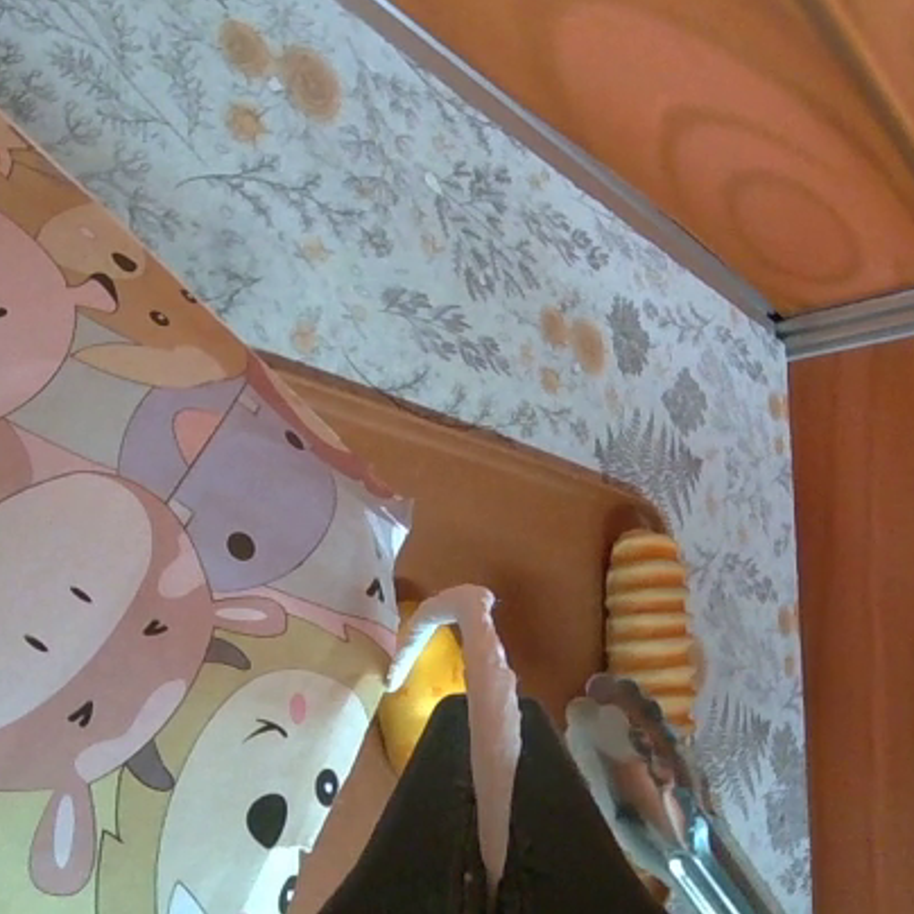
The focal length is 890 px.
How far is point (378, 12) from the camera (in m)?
0.512
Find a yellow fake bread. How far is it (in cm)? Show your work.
Position in the image: (652, 648)
Edge pixels: (607, 630), (688, 630)
Size in pixels = 688 - 607 = 81 px
Actual size ≈ 5.3 cm
Depth = focal length · actual size / size in pixels = 890 · 5.3 / 81 = 58.2 cm
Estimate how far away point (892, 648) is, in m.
0.805
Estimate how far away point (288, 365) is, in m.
0.416
